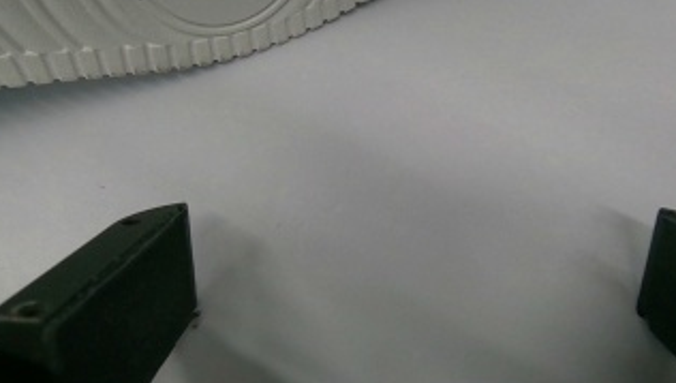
The distance between the camera and the spot at <525, 202> comes out to 108 mm.
From the viewpoint, the spot at <508, 37> is farther than the spot at <343, 270> by approximately 26 mm.
The spot at <300, 225> lies at roughly 109 mm from the camera.
The spot at <182, 366> sits 85 mm from the camera.
Straight-line distance, the spot at <525, 202> to the spot at <300, 225>: 53 mm.
From the viewpoint of this photo, the spot at <516, 255> is 103 mm away.
In camera coordinates, the spot at <167, 93> has a depth of 129 mm.
